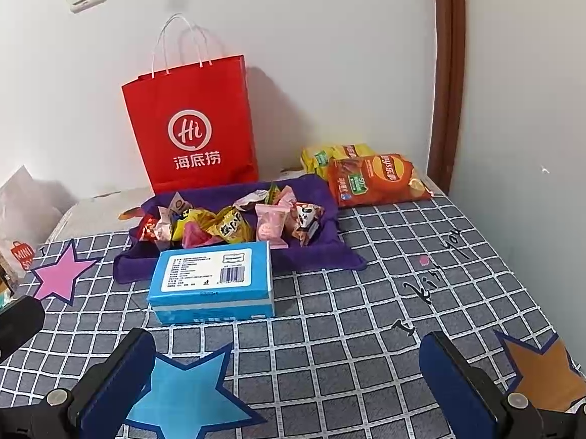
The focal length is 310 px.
If a printed copy of the photo were rotated by 180 degrees once, where would the red paper bag at (190,114) be, left or right?
Right.

Suppose the lens faces north horizontally: is the red paper bag at (190,114) more to the east or west of the image centre?
West.

